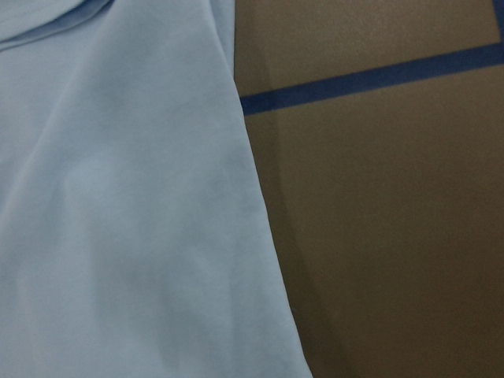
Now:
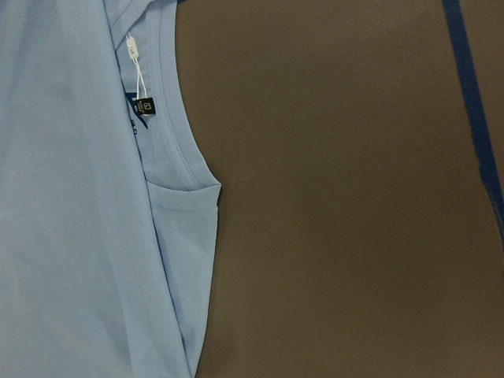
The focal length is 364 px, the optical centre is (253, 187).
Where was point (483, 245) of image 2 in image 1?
out of view
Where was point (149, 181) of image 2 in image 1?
out of view
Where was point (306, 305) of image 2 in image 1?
out of view
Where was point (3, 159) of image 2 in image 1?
out of view
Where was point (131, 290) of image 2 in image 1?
out of view
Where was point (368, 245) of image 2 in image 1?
out of view
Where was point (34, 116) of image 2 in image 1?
out of view
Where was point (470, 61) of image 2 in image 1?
out of view
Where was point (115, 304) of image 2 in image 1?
out of view
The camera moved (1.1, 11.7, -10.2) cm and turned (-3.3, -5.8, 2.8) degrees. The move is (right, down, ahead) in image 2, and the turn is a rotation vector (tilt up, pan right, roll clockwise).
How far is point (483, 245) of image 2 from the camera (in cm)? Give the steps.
In image 1: out of view, so can't triangulate
Estimated depth ≈ 23.3 cm
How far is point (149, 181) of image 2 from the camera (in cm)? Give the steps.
In image 1: out of view, so can't triangulate
Estimated depth ≈ 30.5 cm
